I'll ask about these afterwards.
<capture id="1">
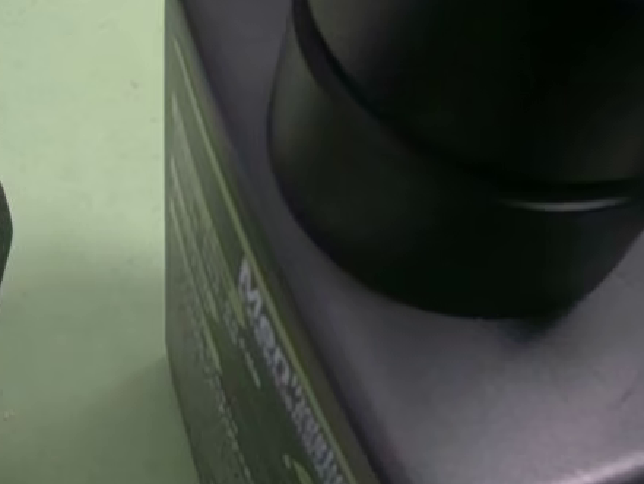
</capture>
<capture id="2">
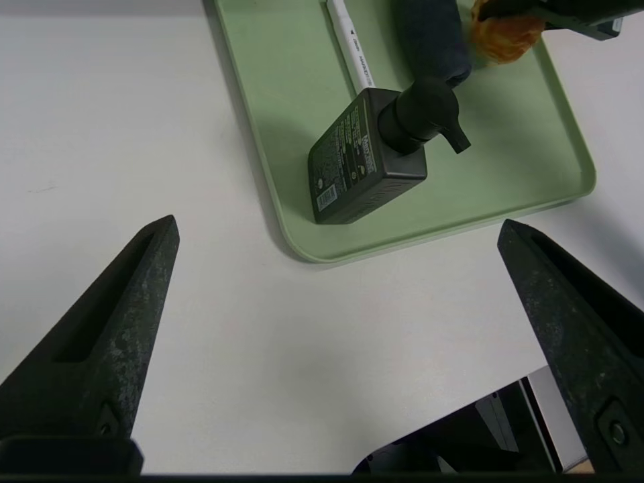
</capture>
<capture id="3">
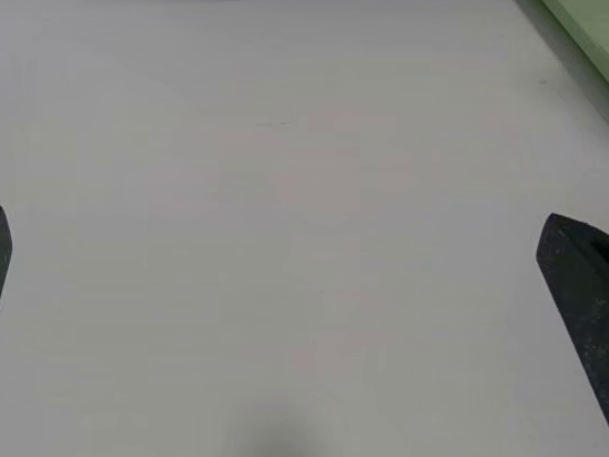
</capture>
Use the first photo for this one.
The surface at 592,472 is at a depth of 7 cm.
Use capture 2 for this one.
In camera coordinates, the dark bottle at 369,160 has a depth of 26 cm.
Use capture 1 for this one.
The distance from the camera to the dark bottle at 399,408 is 7 cm.
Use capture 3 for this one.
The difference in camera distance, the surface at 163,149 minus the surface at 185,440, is 10 cm.
